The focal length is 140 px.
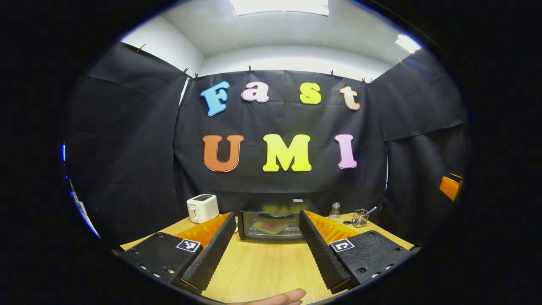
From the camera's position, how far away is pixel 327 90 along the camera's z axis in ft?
3.019

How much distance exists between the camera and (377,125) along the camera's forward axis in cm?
79.8

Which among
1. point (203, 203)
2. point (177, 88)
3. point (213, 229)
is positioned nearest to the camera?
point (213, 229)

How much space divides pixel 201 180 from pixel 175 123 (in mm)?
545

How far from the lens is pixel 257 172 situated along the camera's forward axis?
0.876 meters

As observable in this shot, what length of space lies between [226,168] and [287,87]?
0.844m

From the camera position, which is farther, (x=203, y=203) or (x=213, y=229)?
(x=203, y=203)

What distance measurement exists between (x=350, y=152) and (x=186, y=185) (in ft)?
4.094

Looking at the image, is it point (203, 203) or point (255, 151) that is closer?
point (203, 203)

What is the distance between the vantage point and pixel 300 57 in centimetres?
101.5

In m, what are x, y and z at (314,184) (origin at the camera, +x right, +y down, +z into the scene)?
(0.303, 0.217, 0.835)

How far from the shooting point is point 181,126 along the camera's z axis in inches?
34.15

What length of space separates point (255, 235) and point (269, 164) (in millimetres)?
513

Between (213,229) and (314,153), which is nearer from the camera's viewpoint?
(213,229)

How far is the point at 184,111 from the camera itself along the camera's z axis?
89.2cm

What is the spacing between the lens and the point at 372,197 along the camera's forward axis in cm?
75.6

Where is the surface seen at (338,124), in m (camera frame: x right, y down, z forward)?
(0.520, -0.263, 0.890)

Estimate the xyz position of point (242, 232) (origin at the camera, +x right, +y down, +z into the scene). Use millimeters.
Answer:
(-110, 362, 473)

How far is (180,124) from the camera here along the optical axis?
865 millimetres

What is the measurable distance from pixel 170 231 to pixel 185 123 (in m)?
0.859

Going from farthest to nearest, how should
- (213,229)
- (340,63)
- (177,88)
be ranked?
(340,63) > (177,88) > (213,229)

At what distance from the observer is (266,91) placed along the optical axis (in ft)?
3.155

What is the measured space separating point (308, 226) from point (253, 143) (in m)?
0.841
